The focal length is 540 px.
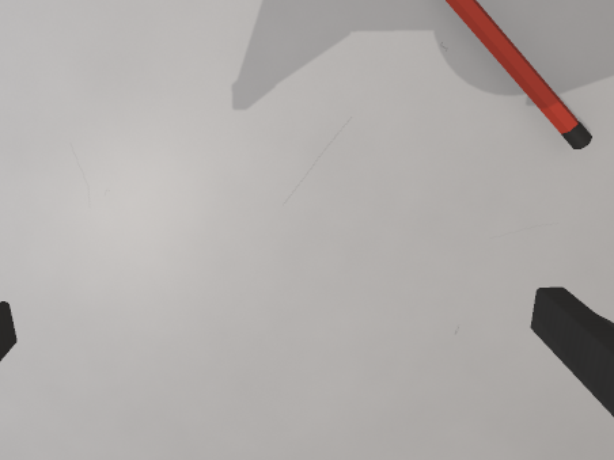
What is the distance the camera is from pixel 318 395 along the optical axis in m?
0.263

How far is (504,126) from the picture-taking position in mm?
228

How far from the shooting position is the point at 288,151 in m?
0.227

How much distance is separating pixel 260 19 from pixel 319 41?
2.5 centimetres

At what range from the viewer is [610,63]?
0.730 ft

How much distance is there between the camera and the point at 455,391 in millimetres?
265

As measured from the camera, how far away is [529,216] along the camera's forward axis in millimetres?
240

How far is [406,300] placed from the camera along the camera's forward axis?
9.82 inches

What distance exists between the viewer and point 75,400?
0.259 meters

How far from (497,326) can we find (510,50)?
121mm

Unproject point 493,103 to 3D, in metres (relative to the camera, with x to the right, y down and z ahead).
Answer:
(0.075, -0.051, 0.225)

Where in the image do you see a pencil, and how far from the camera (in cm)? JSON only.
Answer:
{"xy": [510, 57], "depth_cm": 21.3}

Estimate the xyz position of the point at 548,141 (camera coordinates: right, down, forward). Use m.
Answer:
(0.099, -0.036, 0.231)
